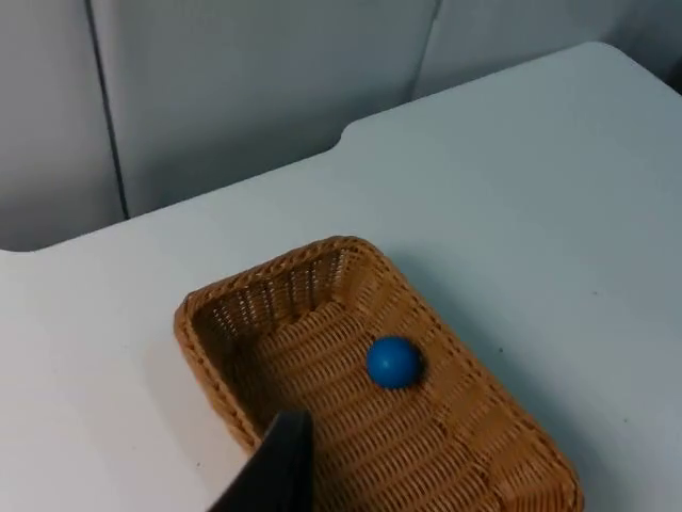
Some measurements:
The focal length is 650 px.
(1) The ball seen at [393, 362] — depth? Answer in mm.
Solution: Around 544 mm.
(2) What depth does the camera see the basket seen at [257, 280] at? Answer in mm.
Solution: Around 547 mm.
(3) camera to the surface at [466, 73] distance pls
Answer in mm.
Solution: Around 890 mm.
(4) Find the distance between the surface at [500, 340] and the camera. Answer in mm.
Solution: Around 628 mm.
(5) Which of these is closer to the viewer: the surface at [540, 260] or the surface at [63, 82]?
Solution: The surface at [63, 82].
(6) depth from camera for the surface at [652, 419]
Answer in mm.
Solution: Around 591 mm.
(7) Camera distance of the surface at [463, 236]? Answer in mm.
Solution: Around 713 mm.
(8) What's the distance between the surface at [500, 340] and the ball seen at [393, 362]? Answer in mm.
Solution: Around 137 mm.
